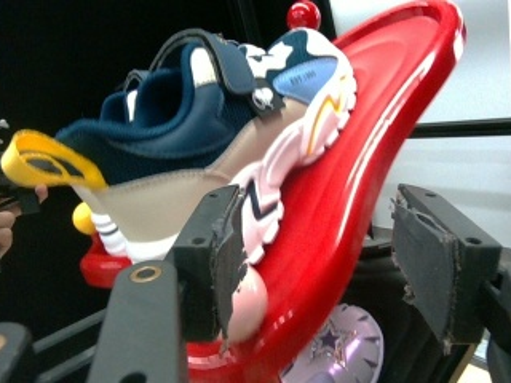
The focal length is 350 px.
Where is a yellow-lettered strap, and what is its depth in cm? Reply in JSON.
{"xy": [34, 147], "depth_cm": 14.4}
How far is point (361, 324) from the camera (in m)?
0.311
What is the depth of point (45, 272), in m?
1.065
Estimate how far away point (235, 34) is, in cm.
145.0
